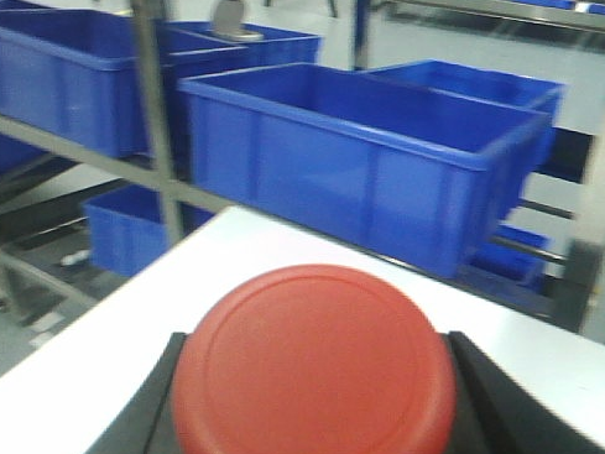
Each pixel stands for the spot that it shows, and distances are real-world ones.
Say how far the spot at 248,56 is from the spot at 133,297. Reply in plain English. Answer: Best guess: 77.0 cm.
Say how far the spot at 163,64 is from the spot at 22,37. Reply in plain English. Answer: Best guess: 30.4 cm.
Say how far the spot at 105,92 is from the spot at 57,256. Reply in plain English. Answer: Best guess: 76.7 cm.
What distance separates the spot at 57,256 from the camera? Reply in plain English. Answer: 161.4 cm.
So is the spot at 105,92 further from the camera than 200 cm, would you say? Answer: no
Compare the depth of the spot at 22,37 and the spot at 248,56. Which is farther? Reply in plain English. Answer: The spot at 248,56 is the more distant one.
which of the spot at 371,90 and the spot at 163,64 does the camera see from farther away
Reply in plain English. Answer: The spot at 371,90.
